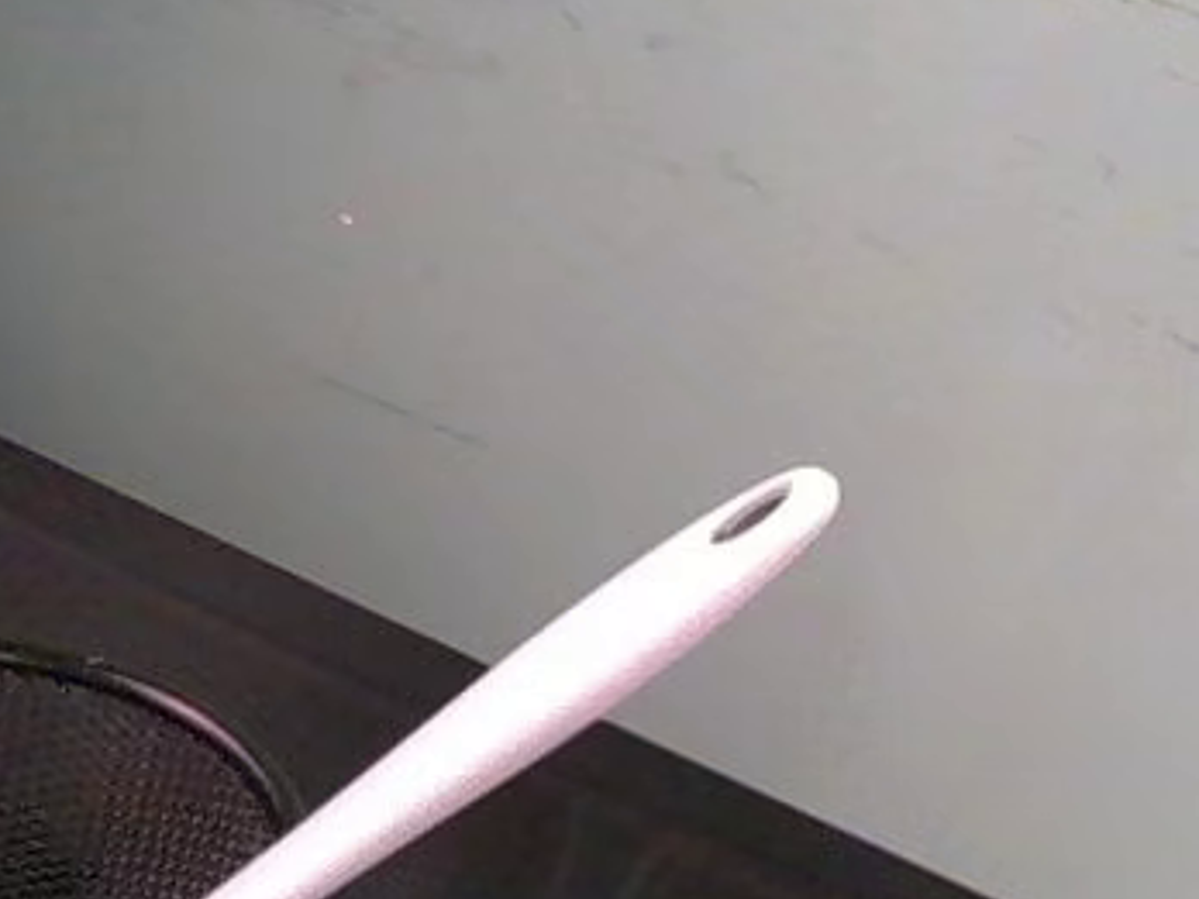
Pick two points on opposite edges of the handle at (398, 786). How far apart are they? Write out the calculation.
Actual size ≈ 1.1 cm
Endpoints: (380, 761), (428, 829)
Size in pixels = √((428 - 380)² + (829 - 761)²) = 83 px
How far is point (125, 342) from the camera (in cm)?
81.3
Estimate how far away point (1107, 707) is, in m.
0.708
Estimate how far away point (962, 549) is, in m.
0.701
